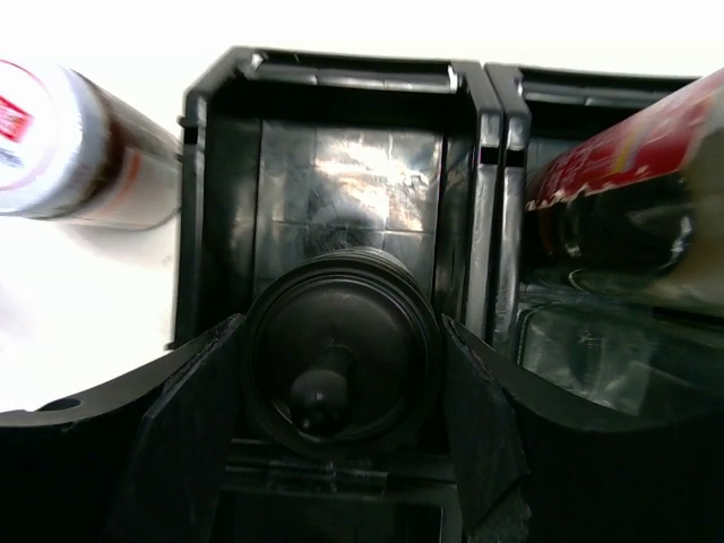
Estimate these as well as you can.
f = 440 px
The image puts the spot at <190, 373> at a depth of 10cm.
Checking the spot at <85, 387> against the spot at <410, 451>, the one with less depth is the spot at <410, 451>.
Along the viewing axis, the spot at <473, 62> lies beyond the spot at <451, 424> by 8cm.
Measured from the camera, the spot at <703, 17> is 23cm away.
Along the camera's viewing axis, the spot at <102, 358> is 25cm out.
